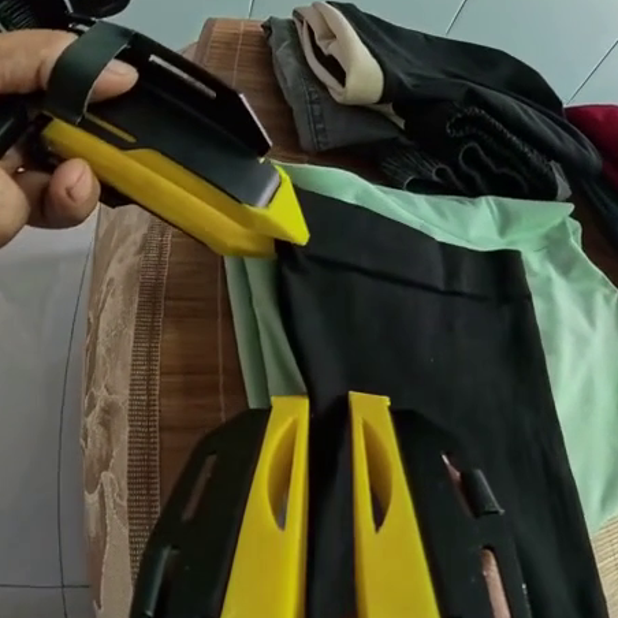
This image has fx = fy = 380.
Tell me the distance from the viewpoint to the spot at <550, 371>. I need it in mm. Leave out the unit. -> 339
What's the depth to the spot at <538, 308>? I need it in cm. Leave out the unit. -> 38.7
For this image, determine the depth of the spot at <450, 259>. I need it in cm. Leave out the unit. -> 34.1
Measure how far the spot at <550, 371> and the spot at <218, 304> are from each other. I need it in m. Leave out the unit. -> 0.325
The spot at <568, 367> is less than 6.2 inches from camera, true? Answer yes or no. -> no
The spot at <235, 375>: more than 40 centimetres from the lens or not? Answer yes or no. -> no
